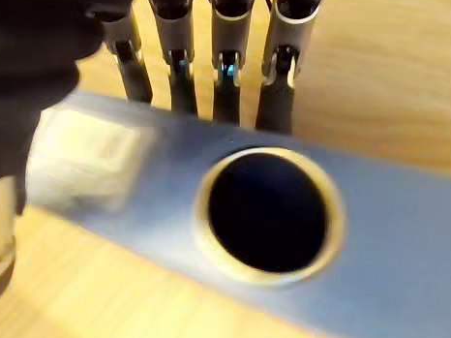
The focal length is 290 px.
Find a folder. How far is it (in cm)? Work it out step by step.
Pixel: (395, 259)
Opposite edges: (260, 306), (301, 143)
Apparent size = sqrt((301 - 260)^2 + (306 - 143)^2) = 168 px
True size ≈ 5.9 cm
Depth = focal length * true size / apparent size = 290 * 5.9 / 168 = 10.2 cm
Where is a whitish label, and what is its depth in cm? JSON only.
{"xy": [80, 164], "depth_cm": 14.5}
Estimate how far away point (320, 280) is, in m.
0.10
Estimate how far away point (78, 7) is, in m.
0.05
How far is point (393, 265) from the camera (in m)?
0.09
